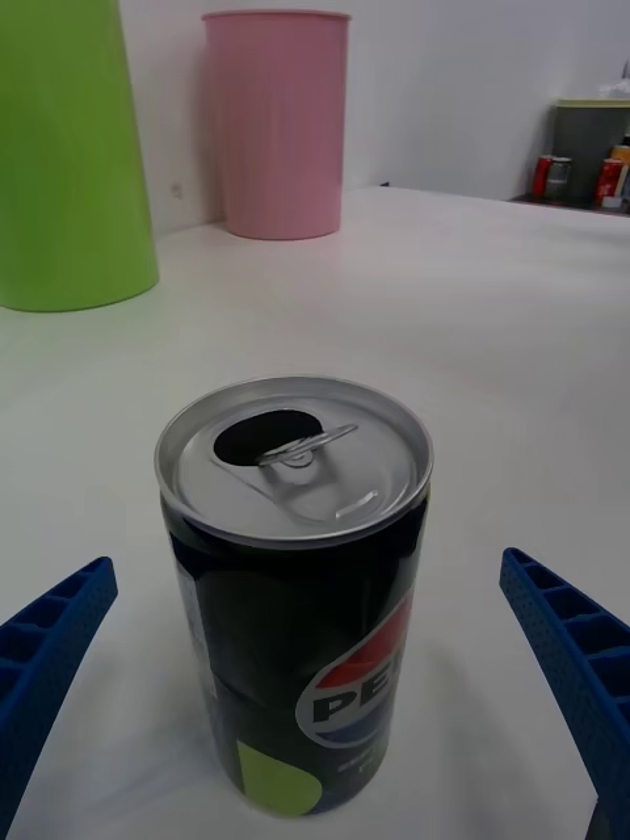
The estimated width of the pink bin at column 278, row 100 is 5.9 inches.
